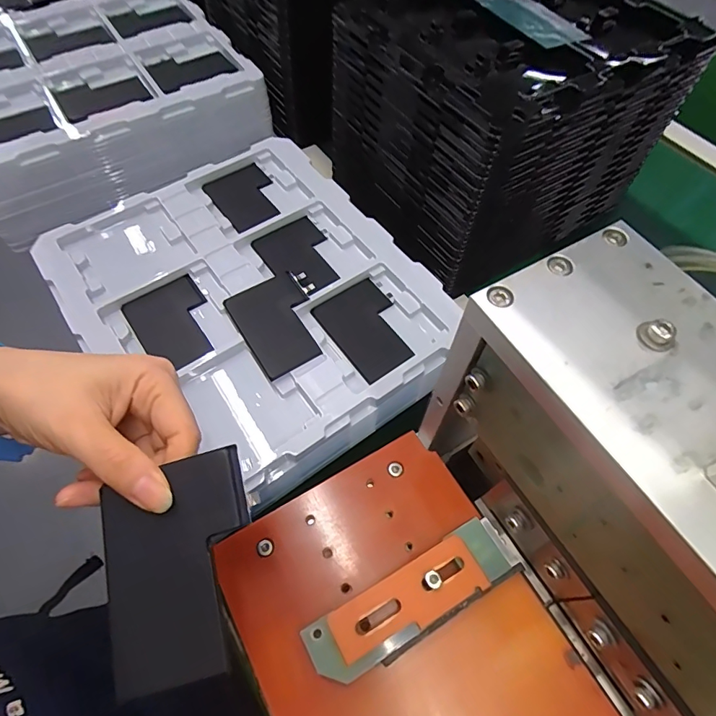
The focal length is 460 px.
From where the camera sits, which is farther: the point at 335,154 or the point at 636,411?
the point at 335,154

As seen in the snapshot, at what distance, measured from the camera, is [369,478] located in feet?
0.885

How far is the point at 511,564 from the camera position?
0.239 meters

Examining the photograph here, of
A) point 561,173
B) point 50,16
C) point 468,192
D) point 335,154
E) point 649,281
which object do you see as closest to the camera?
point 649,281

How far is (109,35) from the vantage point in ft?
2.006

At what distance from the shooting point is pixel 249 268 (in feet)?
1.368

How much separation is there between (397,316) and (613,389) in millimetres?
260

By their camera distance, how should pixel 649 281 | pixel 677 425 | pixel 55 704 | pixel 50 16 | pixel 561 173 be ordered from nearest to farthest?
pixel 677 425 → pixel 649 281 → pixel 55 704 → pixel 561 173 → pixel 50 16

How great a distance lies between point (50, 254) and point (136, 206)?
0.091 metres

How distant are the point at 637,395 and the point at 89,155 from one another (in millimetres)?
532

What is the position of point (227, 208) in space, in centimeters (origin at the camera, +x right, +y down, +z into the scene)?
(-13.7, -15.7, 48.4)

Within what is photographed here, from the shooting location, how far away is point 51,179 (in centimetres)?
45.9

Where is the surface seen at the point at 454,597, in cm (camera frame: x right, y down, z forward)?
(4.8, 11.9, 22.8)

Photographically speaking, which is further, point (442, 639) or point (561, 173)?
point (561, 173)

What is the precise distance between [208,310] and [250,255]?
67mm

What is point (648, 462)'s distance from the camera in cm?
14.1

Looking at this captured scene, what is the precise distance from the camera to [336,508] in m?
0.261

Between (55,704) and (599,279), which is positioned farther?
(55,704)

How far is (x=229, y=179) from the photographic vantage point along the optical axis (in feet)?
1.616

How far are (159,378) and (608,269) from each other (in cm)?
20.8

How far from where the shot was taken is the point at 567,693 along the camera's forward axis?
0.716 ft

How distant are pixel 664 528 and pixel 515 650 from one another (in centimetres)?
12.7

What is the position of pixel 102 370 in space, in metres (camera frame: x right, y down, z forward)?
(-0.126, 0.006, 0.226)
